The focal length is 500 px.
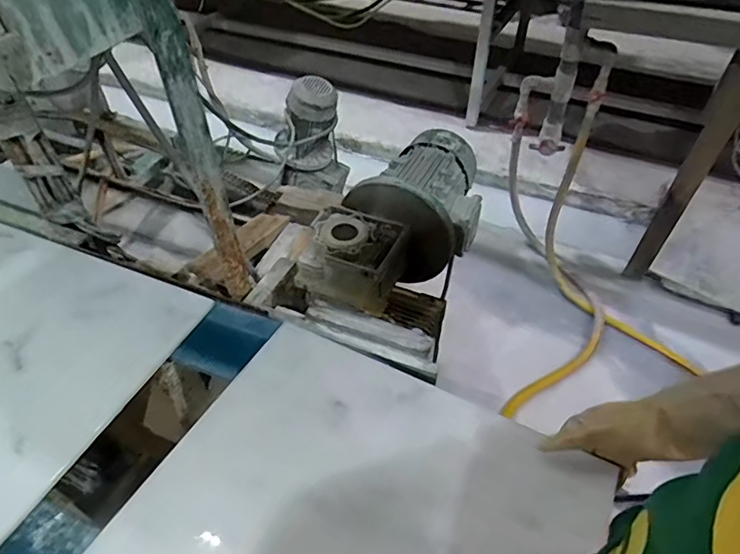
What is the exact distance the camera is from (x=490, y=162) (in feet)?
7.332

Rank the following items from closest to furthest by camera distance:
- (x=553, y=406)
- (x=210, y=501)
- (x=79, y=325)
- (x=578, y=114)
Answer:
(x=210, y=501) < (x=79, y=325) < (x=553, y=406) < (x=578, y=114)

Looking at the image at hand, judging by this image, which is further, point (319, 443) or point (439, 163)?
point (439, 163)

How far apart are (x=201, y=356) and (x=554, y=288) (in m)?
1.396

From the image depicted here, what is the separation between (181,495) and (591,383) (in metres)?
1.277

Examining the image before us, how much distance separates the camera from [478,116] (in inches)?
101.86

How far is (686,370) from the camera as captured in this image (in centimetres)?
150.6

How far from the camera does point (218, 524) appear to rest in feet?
1.700

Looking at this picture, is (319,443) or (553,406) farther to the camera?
(553,406)

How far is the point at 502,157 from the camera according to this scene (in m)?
2.225

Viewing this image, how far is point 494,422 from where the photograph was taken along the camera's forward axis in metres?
0.588

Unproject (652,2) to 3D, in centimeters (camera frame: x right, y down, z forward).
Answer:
(66.3, -64.5, 117.7)

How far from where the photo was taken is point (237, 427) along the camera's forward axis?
602 mm

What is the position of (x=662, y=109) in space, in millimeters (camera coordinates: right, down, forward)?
(1423, -812, 2435)

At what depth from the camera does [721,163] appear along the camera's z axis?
1.855m

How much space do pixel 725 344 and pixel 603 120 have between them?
51.60 inches

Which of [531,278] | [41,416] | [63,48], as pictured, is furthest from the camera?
[531,278]

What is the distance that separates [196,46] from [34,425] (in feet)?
6.012

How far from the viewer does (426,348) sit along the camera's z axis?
2.366 feet

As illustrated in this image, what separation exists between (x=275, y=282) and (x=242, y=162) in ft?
5.342

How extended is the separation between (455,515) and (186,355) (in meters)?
0.400

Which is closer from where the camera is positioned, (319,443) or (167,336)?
(319,443)

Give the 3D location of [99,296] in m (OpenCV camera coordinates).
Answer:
(-0.395, 0.028, 0.731)
